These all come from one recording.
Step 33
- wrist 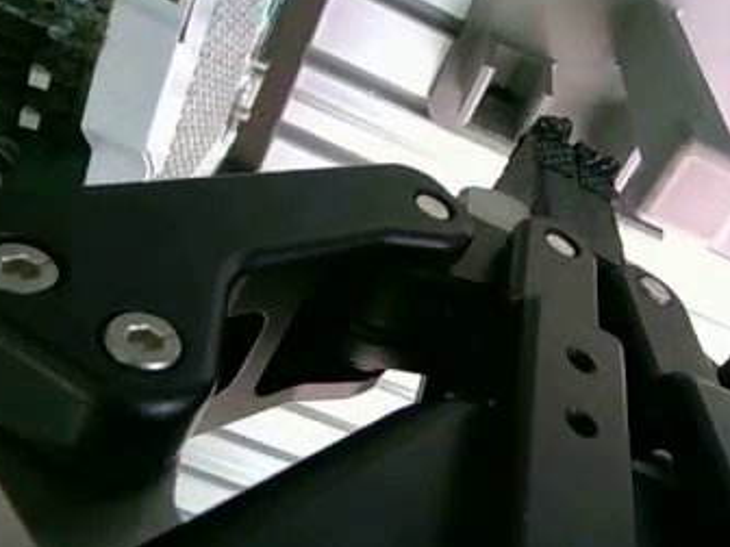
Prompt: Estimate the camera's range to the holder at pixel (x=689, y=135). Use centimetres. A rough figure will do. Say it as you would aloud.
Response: Twenty-two centimetres.

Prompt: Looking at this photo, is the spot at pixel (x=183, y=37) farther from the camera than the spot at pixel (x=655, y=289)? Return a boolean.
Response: True

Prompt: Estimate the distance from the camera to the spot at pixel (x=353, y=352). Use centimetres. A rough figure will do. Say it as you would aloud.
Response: Eleven centimetres.

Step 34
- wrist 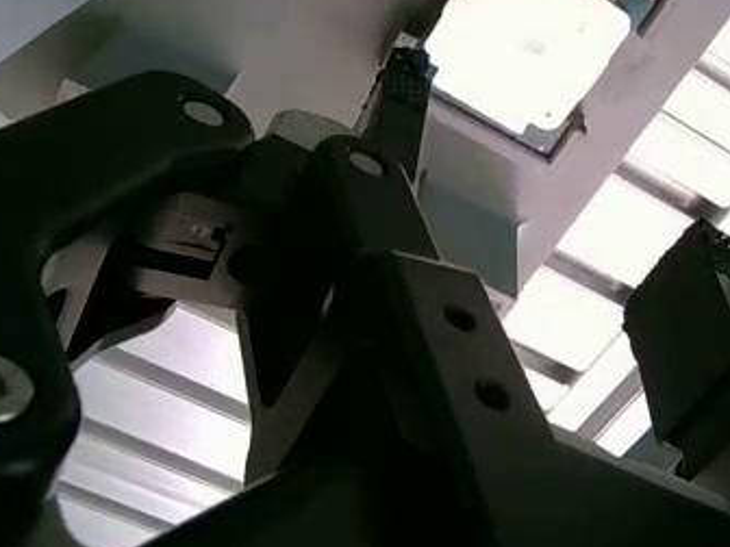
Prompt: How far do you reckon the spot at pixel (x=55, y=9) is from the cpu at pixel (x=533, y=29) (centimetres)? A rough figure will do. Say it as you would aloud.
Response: Eleven centimetres.

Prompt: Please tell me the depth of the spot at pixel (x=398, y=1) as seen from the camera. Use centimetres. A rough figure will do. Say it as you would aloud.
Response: Twenty-three centimetres.

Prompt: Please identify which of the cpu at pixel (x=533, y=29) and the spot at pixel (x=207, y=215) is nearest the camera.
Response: The spot at pixel (x=207, y=215).

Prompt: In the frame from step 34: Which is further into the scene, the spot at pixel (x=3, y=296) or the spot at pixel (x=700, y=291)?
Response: The spot at pixel (x=700, y=291).

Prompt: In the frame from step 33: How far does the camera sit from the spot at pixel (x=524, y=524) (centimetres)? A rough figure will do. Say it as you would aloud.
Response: Seven centimetres.

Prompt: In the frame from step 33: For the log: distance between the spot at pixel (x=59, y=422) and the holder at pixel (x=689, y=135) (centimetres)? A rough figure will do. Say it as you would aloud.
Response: Nineteen centimetres.

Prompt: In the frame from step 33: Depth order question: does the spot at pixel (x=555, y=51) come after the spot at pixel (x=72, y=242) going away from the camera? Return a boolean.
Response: True

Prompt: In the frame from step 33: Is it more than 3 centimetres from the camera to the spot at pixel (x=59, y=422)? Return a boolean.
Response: True

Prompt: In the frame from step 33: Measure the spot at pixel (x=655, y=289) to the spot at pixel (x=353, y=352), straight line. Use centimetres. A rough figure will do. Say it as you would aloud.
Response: Five centimetres.

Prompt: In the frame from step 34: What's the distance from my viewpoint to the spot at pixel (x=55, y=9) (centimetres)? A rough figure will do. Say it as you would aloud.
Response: Nineteen centimetres.

